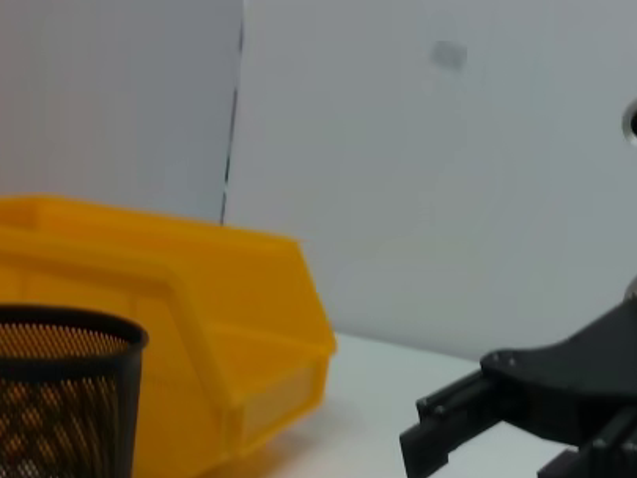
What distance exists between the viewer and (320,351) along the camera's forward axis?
21.73 inches

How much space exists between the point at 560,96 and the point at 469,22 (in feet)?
0.332

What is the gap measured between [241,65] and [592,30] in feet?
1.033

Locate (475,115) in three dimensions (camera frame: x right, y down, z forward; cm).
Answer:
(13.7, -10.7, 83.2)

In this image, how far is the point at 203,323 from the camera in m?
0.449

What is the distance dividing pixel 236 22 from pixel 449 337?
1.132 feet

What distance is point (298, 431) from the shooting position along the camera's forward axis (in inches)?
23.41

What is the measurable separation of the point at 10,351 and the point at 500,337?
53.1cm

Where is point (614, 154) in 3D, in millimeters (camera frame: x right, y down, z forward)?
(247, -70, 798)

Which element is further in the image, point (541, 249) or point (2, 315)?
point (541, 249)

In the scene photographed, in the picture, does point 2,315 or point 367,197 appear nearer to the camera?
point 2,315

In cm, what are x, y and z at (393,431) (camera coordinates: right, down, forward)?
(4.9, 12.5, 61.6)

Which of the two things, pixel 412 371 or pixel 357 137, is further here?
pixel 357 137

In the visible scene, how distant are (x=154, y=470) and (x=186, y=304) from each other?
88 millimetres

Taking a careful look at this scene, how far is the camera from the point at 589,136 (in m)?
0.803

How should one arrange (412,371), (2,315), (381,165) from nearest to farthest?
(2,315) < (412,371) < (381,165)

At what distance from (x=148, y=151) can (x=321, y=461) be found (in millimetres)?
346

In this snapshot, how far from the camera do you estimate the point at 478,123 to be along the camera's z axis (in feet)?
2.728

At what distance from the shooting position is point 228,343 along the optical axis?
0.576 meters

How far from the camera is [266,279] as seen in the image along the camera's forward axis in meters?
0.570

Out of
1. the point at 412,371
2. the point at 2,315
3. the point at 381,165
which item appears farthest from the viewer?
the point at 381,165

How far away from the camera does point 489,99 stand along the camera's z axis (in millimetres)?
827

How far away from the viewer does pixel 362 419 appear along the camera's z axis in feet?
2.085
